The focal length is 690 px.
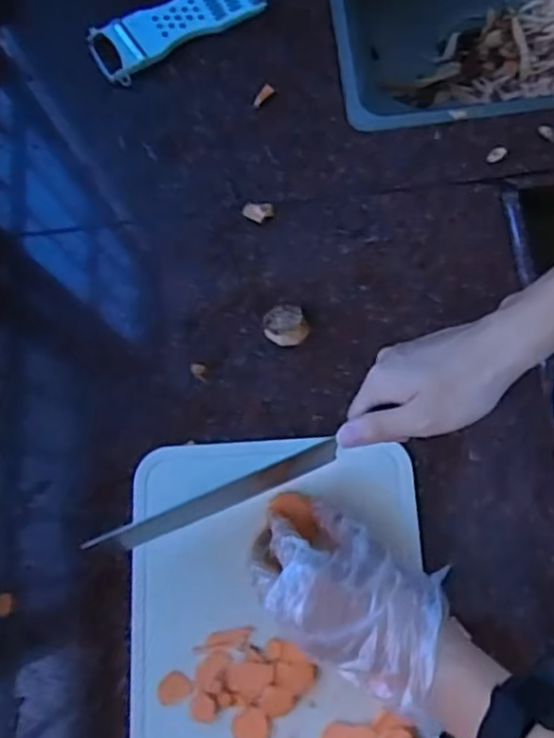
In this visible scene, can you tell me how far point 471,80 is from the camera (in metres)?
0.81

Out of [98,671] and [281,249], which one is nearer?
[98,671]

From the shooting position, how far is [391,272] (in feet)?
1.91

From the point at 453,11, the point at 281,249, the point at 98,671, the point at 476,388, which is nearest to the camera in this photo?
the point at 476,388

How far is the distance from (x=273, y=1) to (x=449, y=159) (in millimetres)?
230

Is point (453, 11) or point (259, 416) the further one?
point (453, 11)

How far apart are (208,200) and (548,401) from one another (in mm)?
335

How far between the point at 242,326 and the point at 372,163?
0.19 metres

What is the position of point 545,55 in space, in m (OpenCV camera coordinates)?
(0.321, -0.376, 0.778)

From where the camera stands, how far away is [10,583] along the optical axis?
21.52 inches

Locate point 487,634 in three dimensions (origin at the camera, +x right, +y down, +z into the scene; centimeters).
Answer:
(15.3, 19.1, 51.4)

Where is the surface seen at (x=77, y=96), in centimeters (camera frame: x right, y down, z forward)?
(-18.6, -25.6, 62.3)

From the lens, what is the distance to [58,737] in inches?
20.78

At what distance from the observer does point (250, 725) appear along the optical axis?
51.2cm

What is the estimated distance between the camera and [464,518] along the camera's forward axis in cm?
53.7

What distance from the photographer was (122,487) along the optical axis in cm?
55.9

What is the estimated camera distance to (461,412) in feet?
1.43

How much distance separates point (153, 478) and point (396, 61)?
584 mm

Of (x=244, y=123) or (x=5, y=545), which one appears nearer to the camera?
(x=5, y=545)

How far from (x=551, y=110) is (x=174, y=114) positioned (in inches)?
13.65

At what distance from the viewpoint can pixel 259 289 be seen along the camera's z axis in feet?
1.92

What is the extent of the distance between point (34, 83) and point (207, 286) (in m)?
0.26

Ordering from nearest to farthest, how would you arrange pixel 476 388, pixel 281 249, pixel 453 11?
pixel 476 388, pixel 281 249, pixel 453 11
